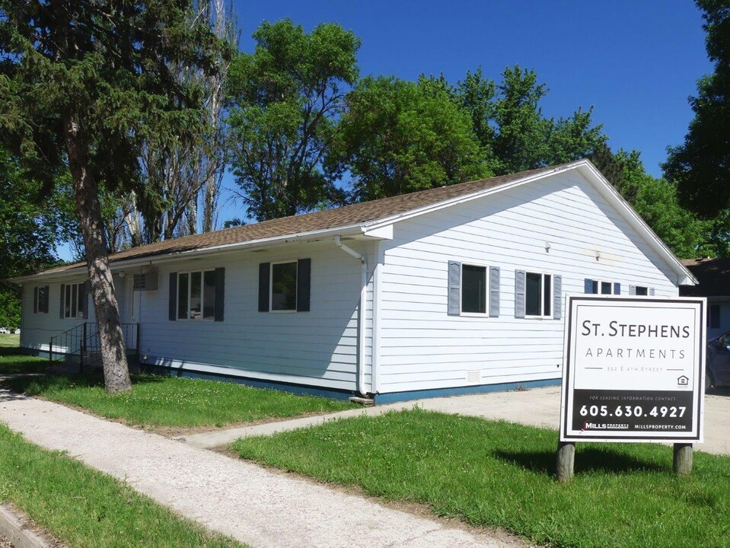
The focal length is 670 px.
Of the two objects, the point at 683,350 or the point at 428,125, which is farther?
the point at 428,125

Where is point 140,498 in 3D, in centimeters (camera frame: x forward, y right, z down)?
(602, -202, 201)

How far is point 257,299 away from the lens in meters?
14.2

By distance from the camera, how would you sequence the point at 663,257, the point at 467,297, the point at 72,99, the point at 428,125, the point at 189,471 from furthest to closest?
the point at 428,125 → the point at 663,257 → the point at 467,297 → the point at 72,99 → the point at 189,471

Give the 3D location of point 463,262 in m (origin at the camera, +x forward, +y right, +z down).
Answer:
(13.52, 1.98, -0.24)

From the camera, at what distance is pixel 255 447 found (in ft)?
26.1

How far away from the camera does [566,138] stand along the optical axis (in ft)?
133

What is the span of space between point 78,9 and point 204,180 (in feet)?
69.9

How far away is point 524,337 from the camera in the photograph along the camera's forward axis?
1502 cm

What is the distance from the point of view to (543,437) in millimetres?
8469

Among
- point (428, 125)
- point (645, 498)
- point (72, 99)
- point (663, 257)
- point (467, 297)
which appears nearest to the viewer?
point (645, 498)

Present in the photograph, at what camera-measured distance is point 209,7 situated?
3256 cm

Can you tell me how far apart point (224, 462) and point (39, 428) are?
12.5 feet

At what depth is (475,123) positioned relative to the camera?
4028 cm

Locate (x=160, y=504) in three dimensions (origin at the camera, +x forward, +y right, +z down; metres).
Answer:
(5.87, -1.79, 2.02)

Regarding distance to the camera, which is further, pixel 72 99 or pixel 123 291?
pixel 123 291

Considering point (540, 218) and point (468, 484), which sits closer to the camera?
point (468, 484)

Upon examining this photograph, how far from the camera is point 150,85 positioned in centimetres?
1265

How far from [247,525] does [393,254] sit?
725 cm

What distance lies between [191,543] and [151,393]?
836cm

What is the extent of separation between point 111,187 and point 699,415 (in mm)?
12021

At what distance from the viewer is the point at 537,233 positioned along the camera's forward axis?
15.4 meters

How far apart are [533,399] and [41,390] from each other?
31.9 ft
